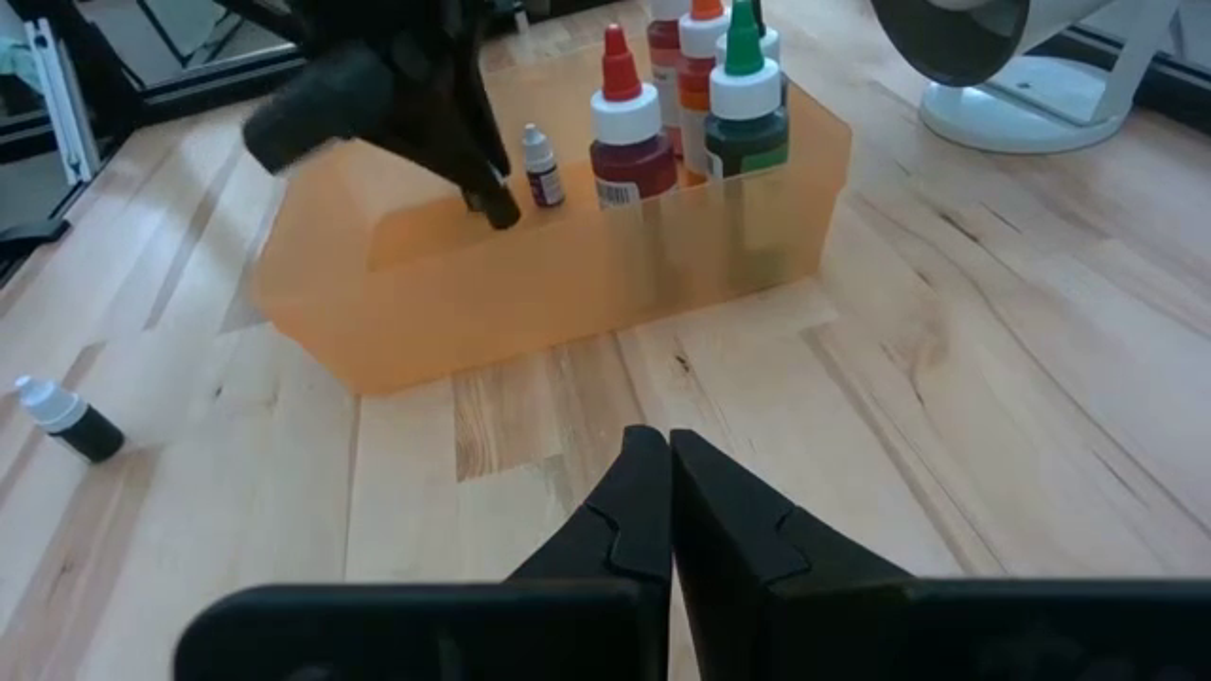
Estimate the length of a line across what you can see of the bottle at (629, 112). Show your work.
Physical span ≈ 2.5 cm
Endpoints: (593, 120), (658, 106)
Span in the image = √((658 − 593)² + (120 − 106)²) = 66 px
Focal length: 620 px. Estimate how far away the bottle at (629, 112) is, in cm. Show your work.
Depth = focal length × physical span / span in the image = 620 × 2.5 / 66 = 23.5 cm
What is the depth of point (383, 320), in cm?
25.0
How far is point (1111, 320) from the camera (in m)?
0.243
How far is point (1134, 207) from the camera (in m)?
0.286
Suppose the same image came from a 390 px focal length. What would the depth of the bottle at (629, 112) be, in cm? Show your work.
Depth = focal length × physical span / span in the image = 390 × 2.5 / 66 = 14.8 cm
